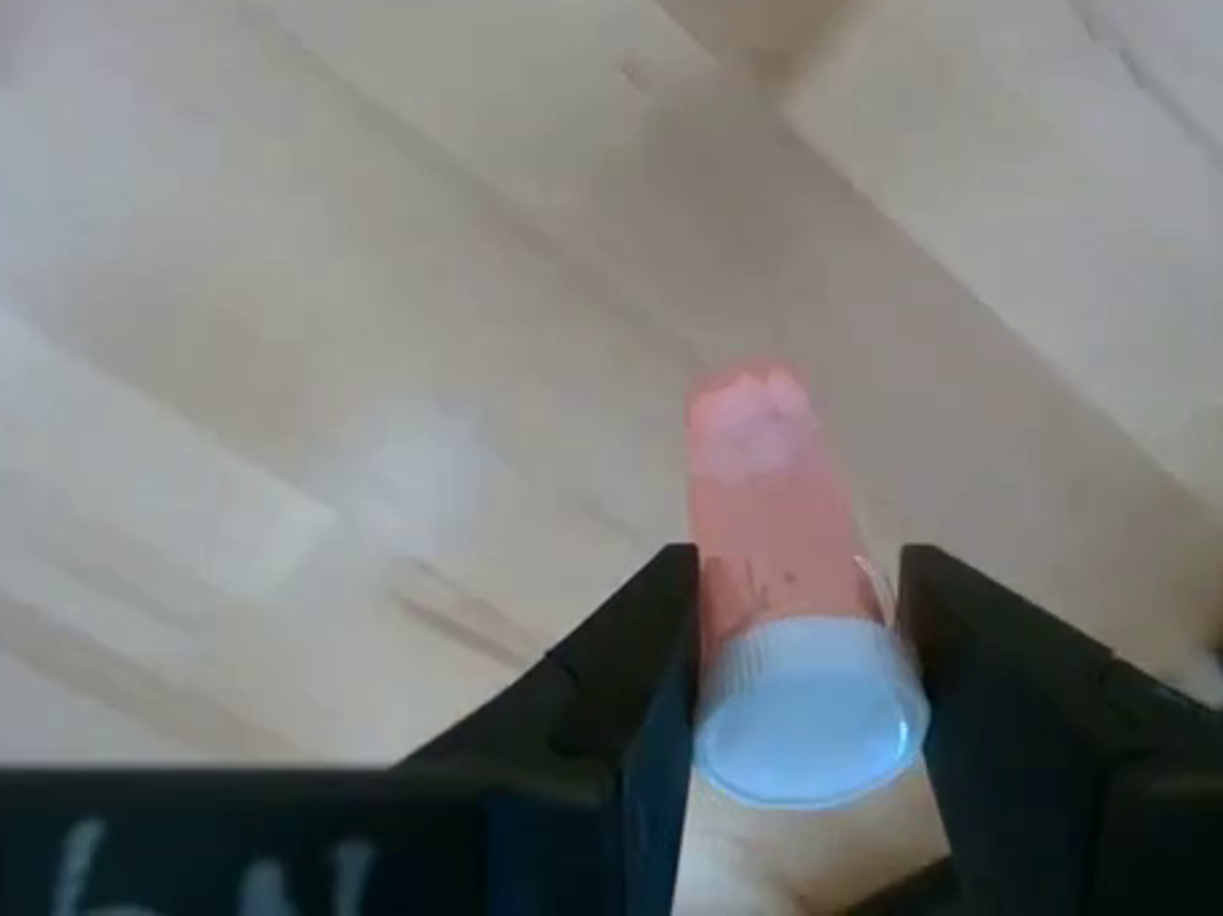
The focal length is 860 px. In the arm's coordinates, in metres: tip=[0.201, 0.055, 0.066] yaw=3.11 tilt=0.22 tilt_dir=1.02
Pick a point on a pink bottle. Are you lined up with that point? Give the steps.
Pink bottle: at (766, 559)
Going straight down, the gripper lands at: (805, 580)
Error right in the picture ≈ -0.005 m
Error up in the picture ≈ 0.009 m
Picture right, in the arm's axes = (cos(yaw), sin(yaw)) = (cos(3.11), sin(3.11)) = (-1.000, 0.032)
Picture up, in the arm's axes = (-sin(yaw), cos(yaw)) = (-0.032, -1.000)
Move = error right × picture right + error up × picture up = -0.005 × (-1.000, 0.032) + 0.009 × (-0.032, -1.000) = (0.005, -0.009) m
Goal = tip + move = (0.201, 0.055) + (0.005, -0.009) = (0.206, 0.046) m
Length of the move = √(0.005² + (-0.009)²) = 0.010 m
Lined up (within 0.02 m)? 0.010 < 0.02, so yes
